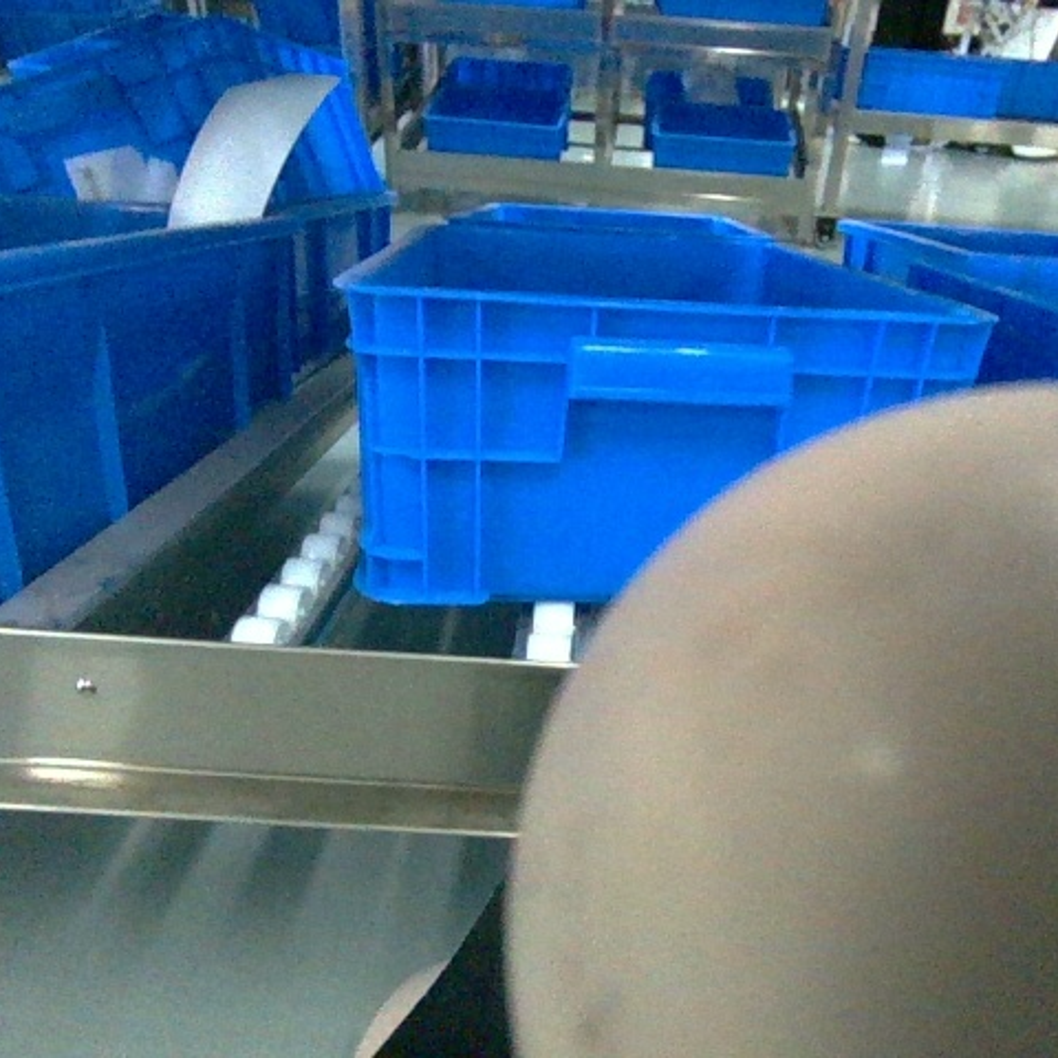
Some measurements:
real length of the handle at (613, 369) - 0.10 m
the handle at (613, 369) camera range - 0.40 m
